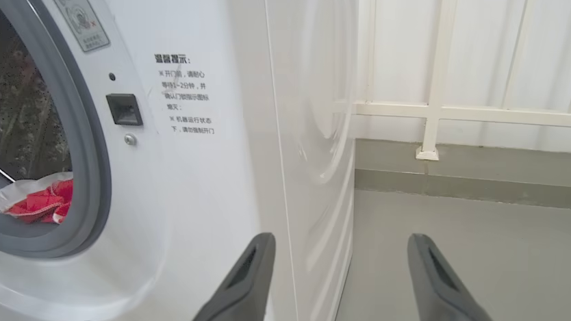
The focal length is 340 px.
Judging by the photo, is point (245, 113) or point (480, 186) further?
point (480, 186)

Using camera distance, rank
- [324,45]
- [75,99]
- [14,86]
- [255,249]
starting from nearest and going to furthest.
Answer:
[255,249], [75,99], [324,45], [14,86]

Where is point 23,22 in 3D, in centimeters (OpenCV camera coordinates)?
(-17.6, -9.2, 24.8)

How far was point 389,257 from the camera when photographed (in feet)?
2.380

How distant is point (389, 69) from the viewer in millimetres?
1002

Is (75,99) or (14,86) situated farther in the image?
(14,86)

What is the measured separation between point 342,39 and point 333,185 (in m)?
0.194

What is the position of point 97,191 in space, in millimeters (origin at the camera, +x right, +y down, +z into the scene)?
(-159, 28, 302)

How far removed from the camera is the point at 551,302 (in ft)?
1.845

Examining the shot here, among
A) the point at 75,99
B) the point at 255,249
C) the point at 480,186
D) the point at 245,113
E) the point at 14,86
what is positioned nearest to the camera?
the point at 255,249

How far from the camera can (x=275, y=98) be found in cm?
24.9

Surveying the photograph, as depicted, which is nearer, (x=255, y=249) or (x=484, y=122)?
(x=255, y=249)

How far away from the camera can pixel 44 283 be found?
0.403m

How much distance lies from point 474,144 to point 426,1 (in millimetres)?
490

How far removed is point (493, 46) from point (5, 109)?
1094 mm

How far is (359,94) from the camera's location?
1.041 m

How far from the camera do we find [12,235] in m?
0.398

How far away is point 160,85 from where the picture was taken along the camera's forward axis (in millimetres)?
214

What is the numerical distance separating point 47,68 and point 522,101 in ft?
3.644

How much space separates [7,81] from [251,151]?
1.714 ft

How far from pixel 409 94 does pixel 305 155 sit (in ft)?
2.628

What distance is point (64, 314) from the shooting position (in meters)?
0.395

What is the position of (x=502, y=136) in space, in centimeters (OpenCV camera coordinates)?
(71.8, -8.2, 103.4)
